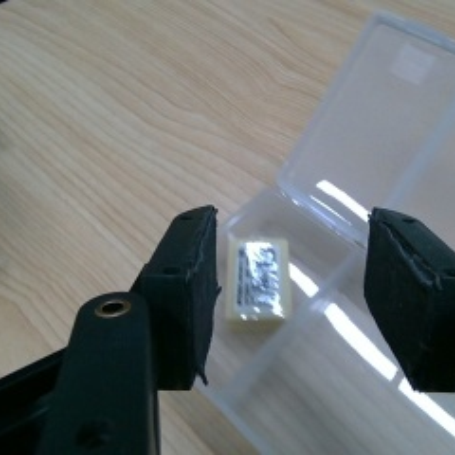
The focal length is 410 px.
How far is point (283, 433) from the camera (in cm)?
13.0
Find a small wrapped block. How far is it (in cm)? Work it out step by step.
Position in the image: (258, 281)
Edges: (226, 278), (289, 278)
Size in the image = 289 − 226 = 63 px
Physical size ≈ 2.4 cm
Depth = focal length × physical size ÷ size in the image = 410 × 2.4 ÷ 63 = 15.6 cm
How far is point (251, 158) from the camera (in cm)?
19.8
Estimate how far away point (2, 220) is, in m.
0.179
